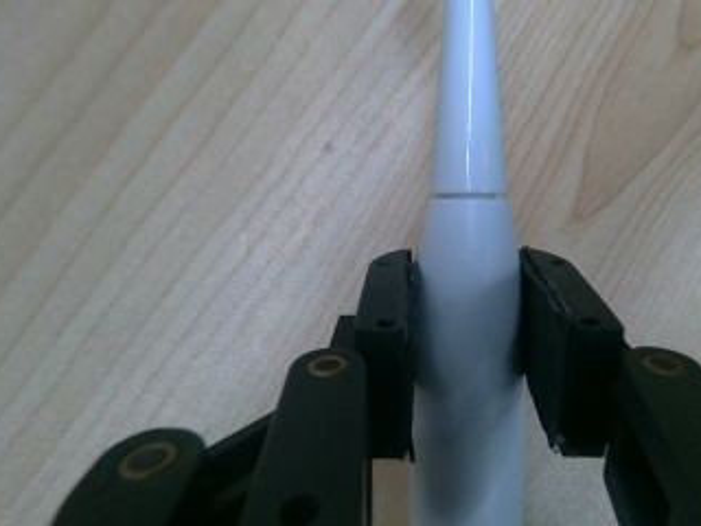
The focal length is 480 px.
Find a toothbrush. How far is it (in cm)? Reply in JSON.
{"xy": [469, 421], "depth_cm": 9.0}
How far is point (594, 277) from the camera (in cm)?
12.9
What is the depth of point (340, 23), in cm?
12.4
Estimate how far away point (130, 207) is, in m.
0.121
